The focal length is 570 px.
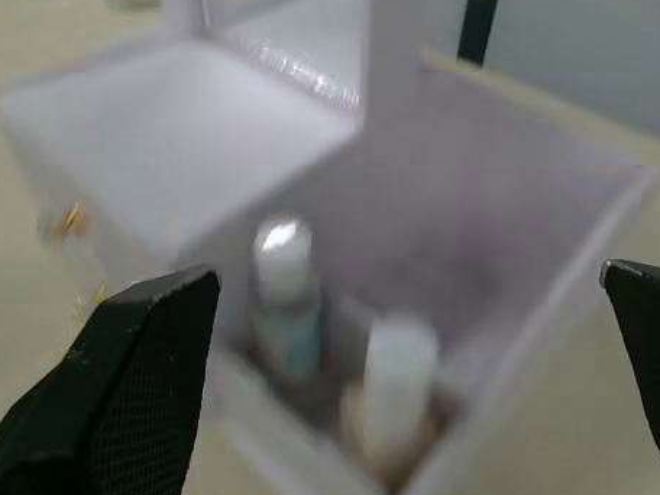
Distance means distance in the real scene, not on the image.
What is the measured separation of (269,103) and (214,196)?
82 mm

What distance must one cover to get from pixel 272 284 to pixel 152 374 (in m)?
0.162

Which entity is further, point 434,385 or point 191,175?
point 191,175

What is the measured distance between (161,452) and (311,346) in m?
0.188

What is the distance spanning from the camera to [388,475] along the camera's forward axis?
217mm

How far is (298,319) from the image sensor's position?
243 millimetres

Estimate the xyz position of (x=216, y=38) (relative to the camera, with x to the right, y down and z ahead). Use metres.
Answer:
(-0.071, -0.132, 0.360)

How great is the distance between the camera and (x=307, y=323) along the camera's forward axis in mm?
247

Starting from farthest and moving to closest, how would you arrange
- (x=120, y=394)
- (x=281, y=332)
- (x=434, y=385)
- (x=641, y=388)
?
(x=281, y=332), (x=434, y=385), (x=641, y=388), (x=120, y=394)

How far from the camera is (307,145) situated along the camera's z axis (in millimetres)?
269

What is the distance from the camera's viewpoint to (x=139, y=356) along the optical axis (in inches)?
2.76

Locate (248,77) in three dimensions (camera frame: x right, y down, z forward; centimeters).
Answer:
(-4.6, -9.6, 32.2)

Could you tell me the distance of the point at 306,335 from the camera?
251 millimetres

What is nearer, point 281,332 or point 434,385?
point 434,385

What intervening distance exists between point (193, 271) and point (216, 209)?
137mm

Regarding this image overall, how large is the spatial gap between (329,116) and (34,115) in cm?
14.6

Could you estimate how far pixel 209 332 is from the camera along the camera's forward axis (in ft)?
0.325

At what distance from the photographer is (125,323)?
73 mm

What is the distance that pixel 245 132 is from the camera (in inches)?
10.99

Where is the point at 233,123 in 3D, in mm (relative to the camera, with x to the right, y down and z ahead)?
(-47, -62, 285)

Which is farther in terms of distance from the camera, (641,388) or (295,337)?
(295,337)

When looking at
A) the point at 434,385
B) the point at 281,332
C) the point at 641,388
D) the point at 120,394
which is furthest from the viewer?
the point at 281,332
